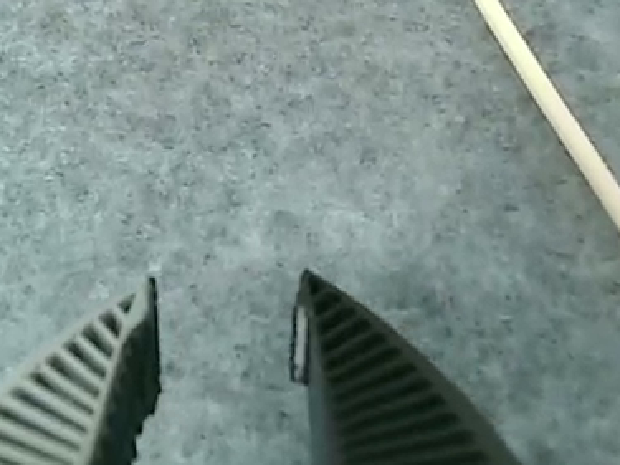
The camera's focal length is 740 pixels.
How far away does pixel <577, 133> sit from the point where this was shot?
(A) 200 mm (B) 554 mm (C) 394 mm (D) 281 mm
A
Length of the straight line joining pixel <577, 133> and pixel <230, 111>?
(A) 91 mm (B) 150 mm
A
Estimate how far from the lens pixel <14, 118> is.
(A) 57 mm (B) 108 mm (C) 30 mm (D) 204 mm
D
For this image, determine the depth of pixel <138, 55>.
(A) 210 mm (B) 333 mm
A
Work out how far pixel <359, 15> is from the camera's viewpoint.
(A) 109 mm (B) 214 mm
B
